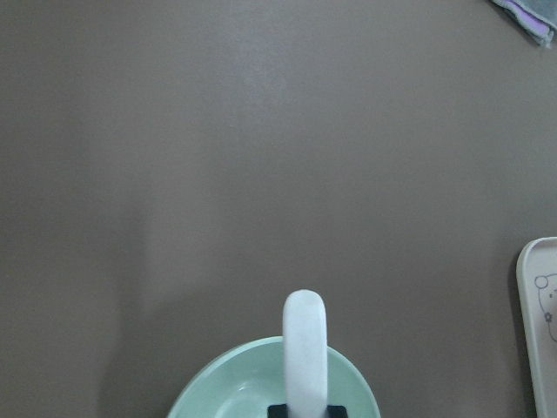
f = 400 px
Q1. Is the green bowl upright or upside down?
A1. Upright

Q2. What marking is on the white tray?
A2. A cartoon animal line drawing

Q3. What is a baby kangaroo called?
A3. A joey

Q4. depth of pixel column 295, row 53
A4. About 32.6 cm.

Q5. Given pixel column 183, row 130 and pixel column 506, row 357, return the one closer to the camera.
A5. That would be pixel column 183, row 130.

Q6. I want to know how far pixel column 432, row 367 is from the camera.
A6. The camera is 32.8 cm from pixel column 432, row 367.

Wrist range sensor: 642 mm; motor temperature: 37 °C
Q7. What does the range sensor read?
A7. 642 mm

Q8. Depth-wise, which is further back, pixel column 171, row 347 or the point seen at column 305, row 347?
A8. My answer is pixel column 171, row 347.

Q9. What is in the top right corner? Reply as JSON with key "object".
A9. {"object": "cloth"}

